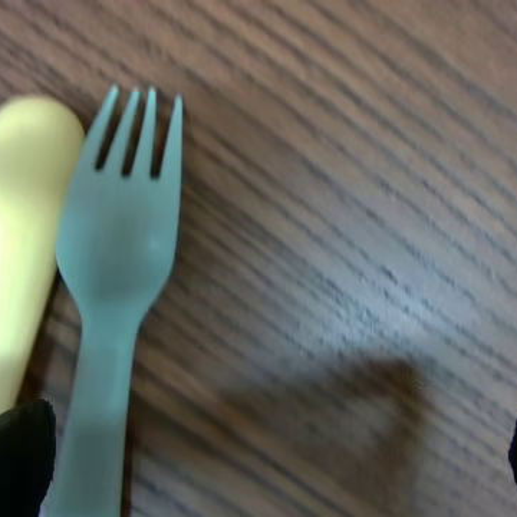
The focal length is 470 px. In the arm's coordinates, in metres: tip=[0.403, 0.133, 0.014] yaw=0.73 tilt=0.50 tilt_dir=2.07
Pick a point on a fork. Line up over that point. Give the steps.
Fork: pixel (118, 223)
Going straight down, the gripper lands at: (272, 397)
Gap right in the picture: about -0.036 m
Gap up in the picture: about 0.042 m
Picture right, in the arm's axes = (cos(yaw), sin(yaw)) = (cos(0.73), sin(0.73)) = (0.745, 0.667)
Picture up, in the arm's axes = (-sin(yaw), cos(yaw)) = (-0.667, 0.745)
Move = gap right * picture right + gap up * picture up = -0.036 * (0.745, 0.667) + 0.042 * (-0.667, 0.745) = (-0.055, 0.007) m
New position = tip + move = (0.403, 0.133) + (-0.055, 0.007) = (0.348, 0.140) m
Length of the move = sqrt((-0.055)^2 + 0.007^2) = 0.055 m
Lined up already (within 0.02 m)? 0.055 >= 0.02, so no
